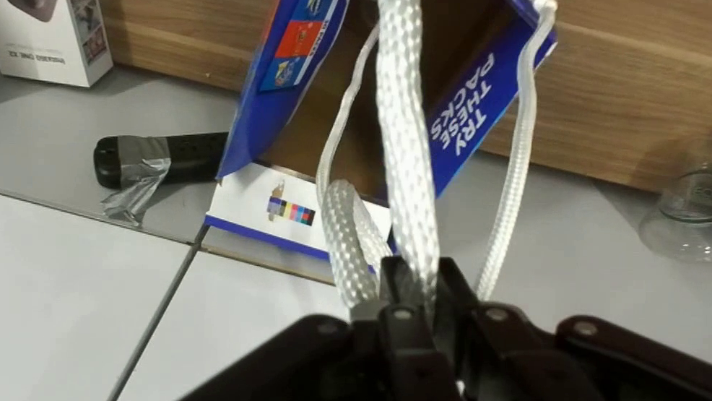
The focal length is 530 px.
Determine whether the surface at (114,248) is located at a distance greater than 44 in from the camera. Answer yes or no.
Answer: no
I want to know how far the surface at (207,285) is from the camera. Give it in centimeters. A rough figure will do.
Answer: approximately 45 cm
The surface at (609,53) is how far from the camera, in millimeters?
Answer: approximately 552 mm
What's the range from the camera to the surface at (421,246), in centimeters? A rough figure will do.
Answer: approximately 16 cm
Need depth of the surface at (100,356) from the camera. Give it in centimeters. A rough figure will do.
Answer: approximately 38 cm
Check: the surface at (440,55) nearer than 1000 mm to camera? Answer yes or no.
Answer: yes
